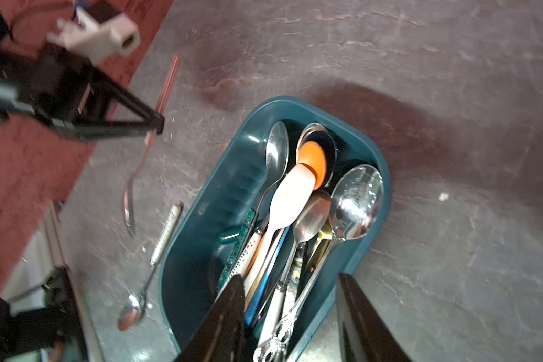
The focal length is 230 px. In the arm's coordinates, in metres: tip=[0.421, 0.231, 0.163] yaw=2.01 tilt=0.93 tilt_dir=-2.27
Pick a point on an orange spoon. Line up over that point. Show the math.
Orange spoon: at (310, 153)
Where the gripper would land: (367, 267)
Offset right in the image ≈ -0.032 m
Offset up in the image ≈ 0.094 m
Image right, in the arm's axes = (cos(yaw), sin(yaw)) = (cos(2.01), sin(2.01)) = (-0.425, 0.905)
Image up, in the arm's axes = (-sin(yaw), cos(yaw)) = (-0.905, -0.425)
Move = offset right * image right + offset up * image up = -0.032 * (-0.425, 0.905) + 0.094 * (-0.905, -0.425) = (-0.071, -0.069) m
Target = tip + move = (0.421, 0.231) + (-0.071, -0.069) = (0.350, 0.162) m
Distance to move = sqrt((-0.071)^2 + (-0.069)^2) = 0.099 m
Already lined up (within 0.02 m)? 0.099 >= 0.02, so no
